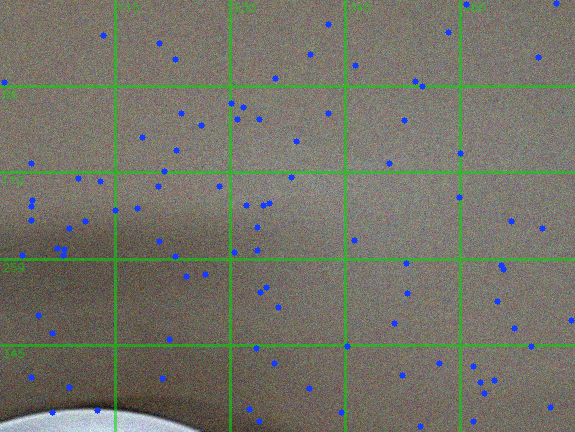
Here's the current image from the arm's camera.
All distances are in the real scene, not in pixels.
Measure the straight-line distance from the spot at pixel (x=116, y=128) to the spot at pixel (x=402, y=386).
About 0.141 metres
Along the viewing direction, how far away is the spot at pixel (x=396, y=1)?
About 0.292 metres
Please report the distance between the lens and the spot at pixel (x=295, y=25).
About 0.288 metres
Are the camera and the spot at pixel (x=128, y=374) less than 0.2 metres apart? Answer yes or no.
No
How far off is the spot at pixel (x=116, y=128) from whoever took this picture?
About 0.281 metres
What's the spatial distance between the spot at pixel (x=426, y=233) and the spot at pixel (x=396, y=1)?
About 0.085 metres
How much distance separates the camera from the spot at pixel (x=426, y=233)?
About 0.290 metres
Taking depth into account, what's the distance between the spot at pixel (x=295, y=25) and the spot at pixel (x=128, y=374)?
About 0.140 metres
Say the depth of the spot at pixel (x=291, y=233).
About 0.286 metres
